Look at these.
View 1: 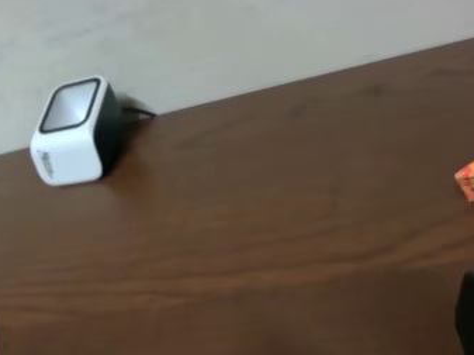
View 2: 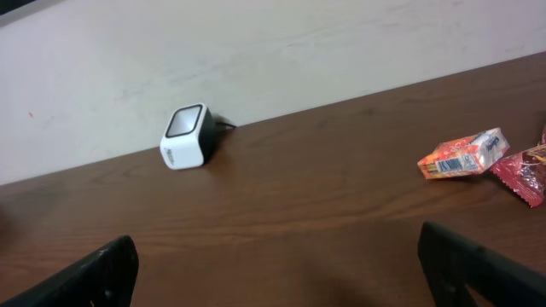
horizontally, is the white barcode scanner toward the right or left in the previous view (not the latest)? left
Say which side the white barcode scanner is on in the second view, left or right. left
